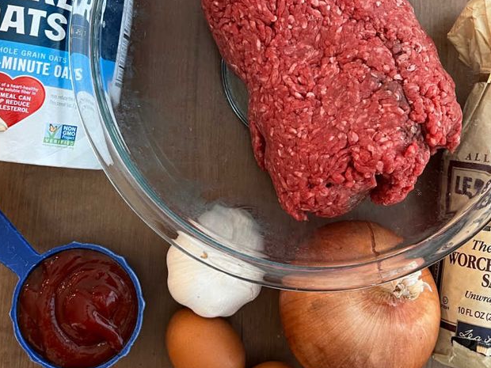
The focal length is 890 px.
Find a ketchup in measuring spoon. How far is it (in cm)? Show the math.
Location: (78, 309)
Opposite edges: (41, 354), (114, 261)
Size in the image = √((114 − 41)² + (354 − 261)²) = 118 px
True size ≈ 6.6 cm
Distance = focal length × true size / size in the image = 890 × 6.6 / 118 = 49.8 cm
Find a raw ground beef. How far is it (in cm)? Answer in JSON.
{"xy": [328, 70], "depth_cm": 43.9}
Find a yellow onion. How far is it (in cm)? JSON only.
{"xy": [362, 317], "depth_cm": 47.8}
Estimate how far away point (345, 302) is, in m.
0.480
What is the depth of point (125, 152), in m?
0.469
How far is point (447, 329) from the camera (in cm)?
50.0
